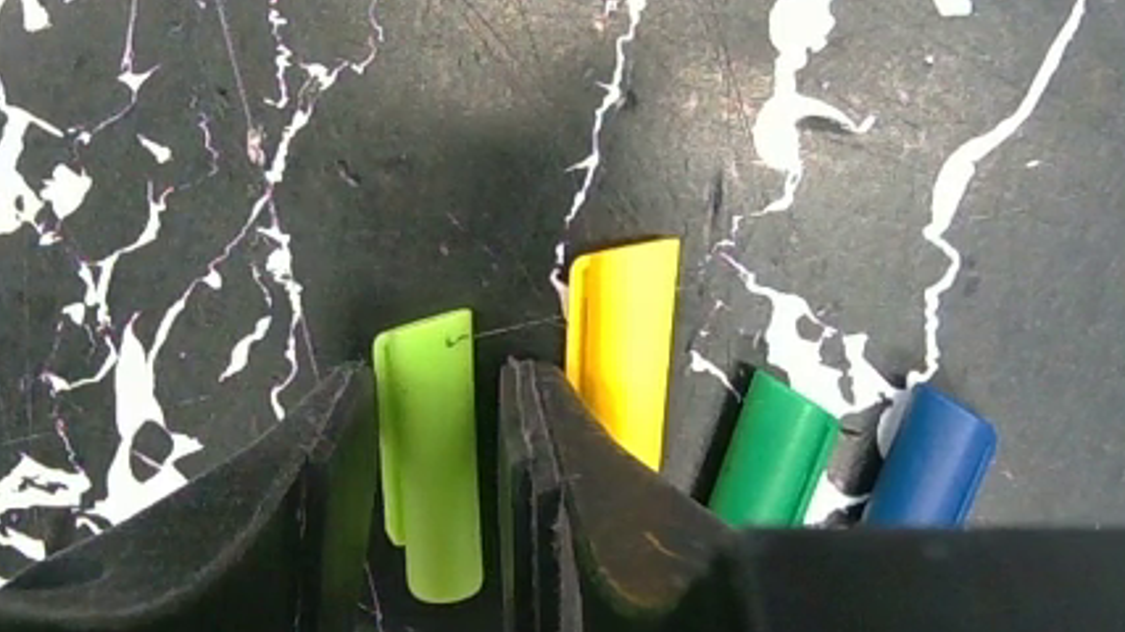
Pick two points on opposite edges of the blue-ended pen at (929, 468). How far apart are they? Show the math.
Physical size: about 1.3 cm
Opposite edges: (888, 452), (978, 487)
Apparent size = sqrt((978 - 888)^2 + (487 - 452)^2) = 97 px
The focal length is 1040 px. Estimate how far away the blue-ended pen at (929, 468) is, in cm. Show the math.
Depth = focal length * physical size / apparent size = 1040 * 1.3 / 97 = 13.9 cm
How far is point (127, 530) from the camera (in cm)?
8.4
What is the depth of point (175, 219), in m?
0.154
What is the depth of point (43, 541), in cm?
16.2
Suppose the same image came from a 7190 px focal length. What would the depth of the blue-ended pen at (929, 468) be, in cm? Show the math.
Depth = focal length * physical size / apparent size = 7190 * 1.3 / 97 = 96.4 cm
